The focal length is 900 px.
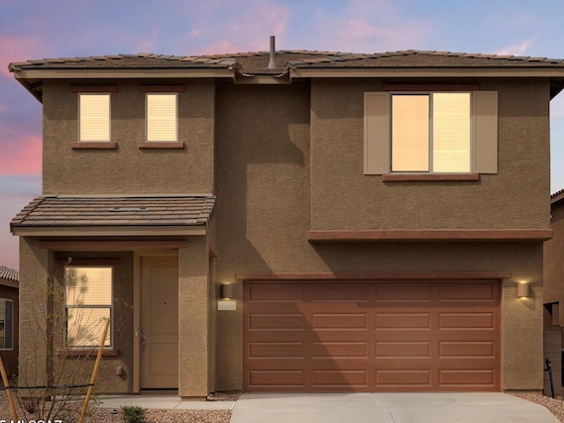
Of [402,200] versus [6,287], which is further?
[6,287]

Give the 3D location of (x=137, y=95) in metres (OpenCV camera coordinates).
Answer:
(-2.76, -2.21, 17.10)

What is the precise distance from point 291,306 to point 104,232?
4.12 m

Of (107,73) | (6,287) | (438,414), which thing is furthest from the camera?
(6,287)

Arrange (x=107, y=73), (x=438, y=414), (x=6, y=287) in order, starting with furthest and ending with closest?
(x=6, y=287), (x=107, y=73), (x=438, y=414)

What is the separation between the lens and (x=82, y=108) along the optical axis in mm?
17169

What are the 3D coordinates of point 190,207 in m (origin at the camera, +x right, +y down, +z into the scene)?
(-1.63, -0.07, 16.08)

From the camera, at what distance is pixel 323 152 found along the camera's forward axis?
55.5 ft

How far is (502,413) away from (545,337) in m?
3.59

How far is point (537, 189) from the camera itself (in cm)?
1693

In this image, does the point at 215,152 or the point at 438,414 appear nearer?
the point at 438,414

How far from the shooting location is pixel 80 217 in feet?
51.3

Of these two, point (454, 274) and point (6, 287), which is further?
point (6, 287)

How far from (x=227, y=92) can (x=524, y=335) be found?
24.3 ft

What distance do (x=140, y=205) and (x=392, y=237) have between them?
15.3 feet

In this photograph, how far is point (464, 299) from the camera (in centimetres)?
1742

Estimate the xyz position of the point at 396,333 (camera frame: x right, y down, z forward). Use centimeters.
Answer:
(223, 236, 1736)

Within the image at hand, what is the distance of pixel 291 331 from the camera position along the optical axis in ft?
56.9

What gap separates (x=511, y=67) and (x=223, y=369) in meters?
7.89

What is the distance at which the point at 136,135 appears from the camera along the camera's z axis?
17044 millimetres

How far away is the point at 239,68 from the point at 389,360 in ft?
20.6

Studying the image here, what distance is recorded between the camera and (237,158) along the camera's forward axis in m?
17.5

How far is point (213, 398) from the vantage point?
15.8 metres
